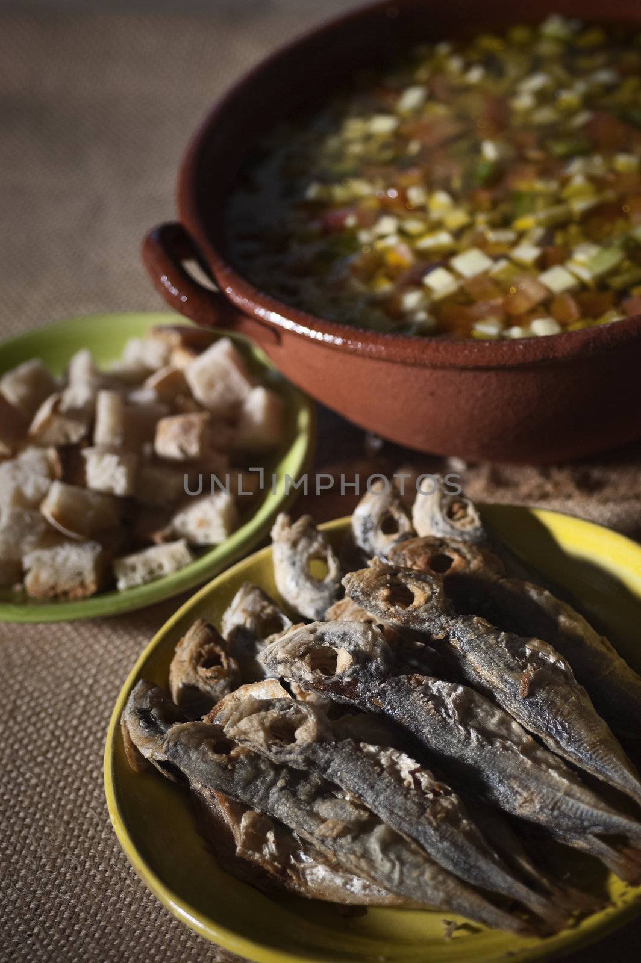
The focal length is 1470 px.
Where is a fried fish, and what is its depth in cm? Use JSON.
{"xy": [327, 821], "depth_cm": 32.6}
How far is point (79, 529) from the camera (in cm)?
43.0
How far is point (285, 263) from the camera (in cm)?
45.6
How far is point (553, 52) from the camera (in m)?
0.51
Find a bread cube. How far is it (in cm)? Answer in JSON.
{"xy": [65, 570], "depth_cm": 42.3}
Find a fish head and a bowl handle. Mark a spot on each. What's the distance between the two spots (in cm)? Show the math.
Fish head: pixel (330, 656), depth ≈ 34.2 cm
Bowl handle: pixel (181, 281), depth ≈ 43.3 cm
Offset in the image plane ≈ 10.9 cm
Depth offset = 43.3 − 34.2 = 9.1 cm
Straight-line distance = √(offset in the image plane² + depth offset²) = √(10.9² + 9.1²) = 14.2 cm
